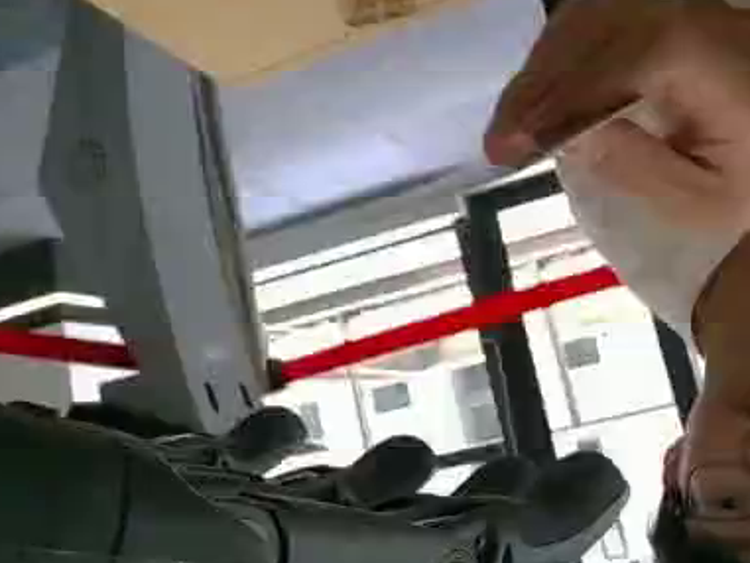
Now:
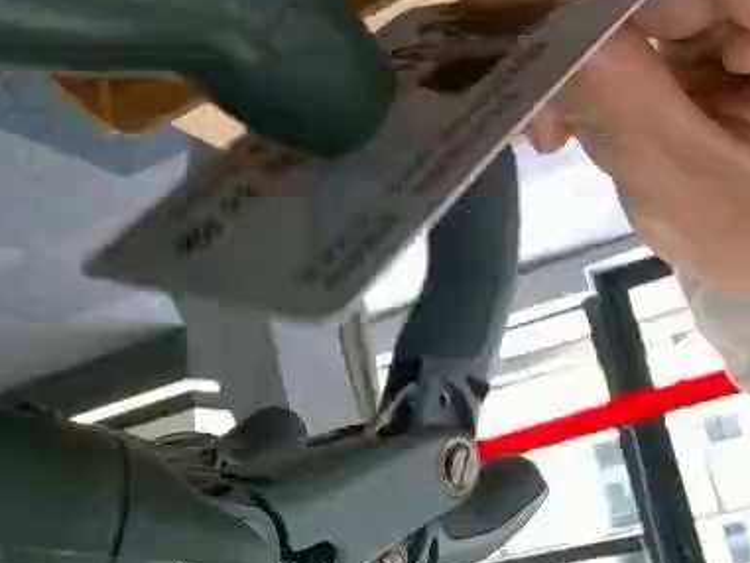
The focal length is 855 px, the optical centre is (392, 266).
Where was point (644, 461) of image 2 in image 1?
[507, 378]
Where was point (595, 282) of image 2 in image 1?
[466, 204]
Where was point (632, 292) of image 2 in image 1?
[503, 214]
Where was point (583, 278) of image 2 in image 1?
[453, 200]
